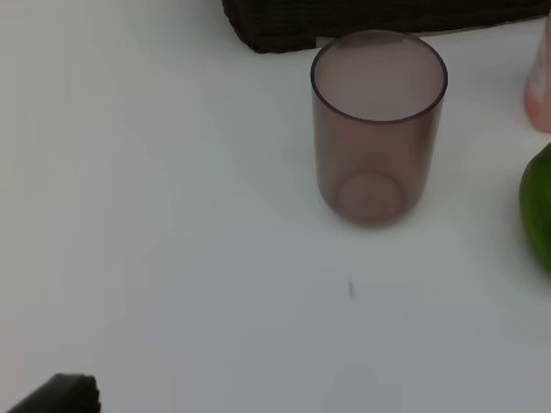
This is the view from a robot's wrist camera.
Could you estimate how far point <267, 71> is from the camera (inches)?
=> 22.0in.
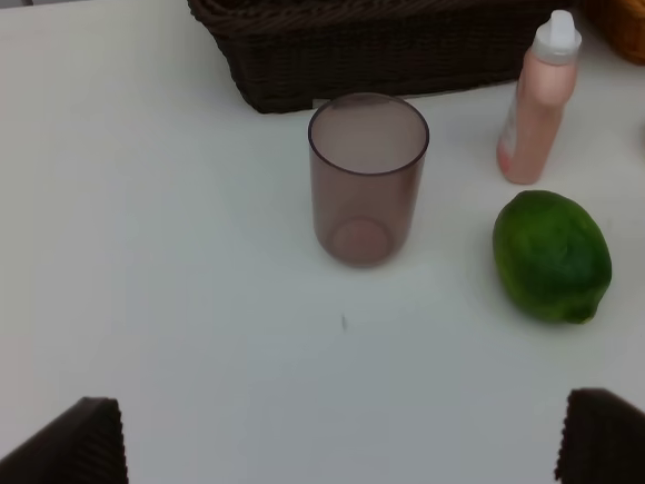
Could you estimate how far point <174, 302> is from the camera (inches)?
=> 17.6in.
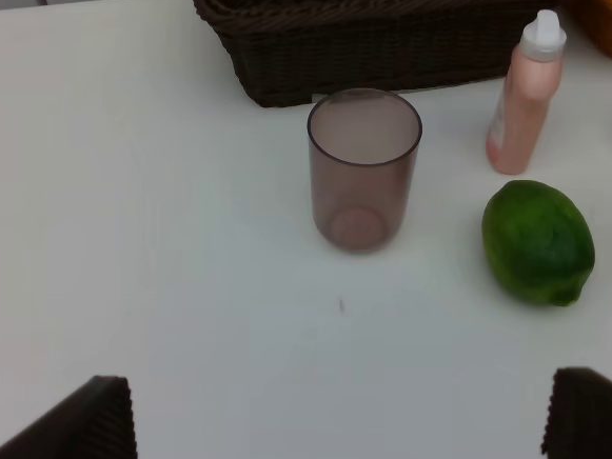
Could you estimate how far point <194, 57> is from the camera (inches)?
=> 24.4in.
